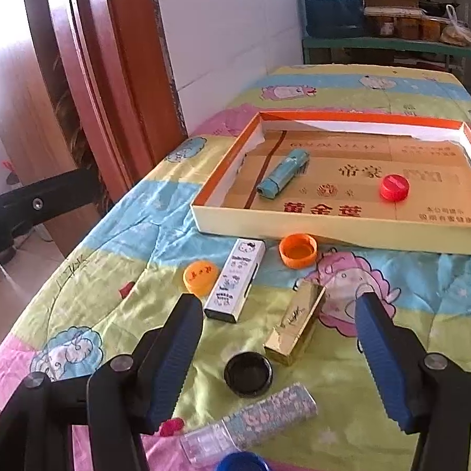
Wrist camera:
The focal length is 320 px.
What does the orange cap seen at (297, 248) measure across (m)? Answer: 0.032
Is the orange cap seen at (297, 248) or is the black cap seen at (248, 372) the farther one from the camera? Answer: orange cap
Say how far the teal lighter seen at (285, 170) is from the red bottle cap seen at (395, 187). Measure in m. Answer: 0.118
In the actual world, the orange cap seen at (297, 248) is how far from the gold lighter seen at (288, 335) (m)? Answer: 0.091
